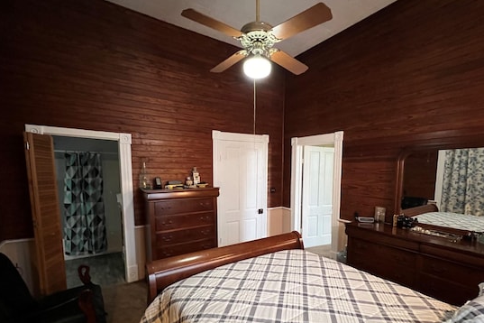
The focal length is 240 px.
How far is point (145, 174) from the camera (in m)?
3.254
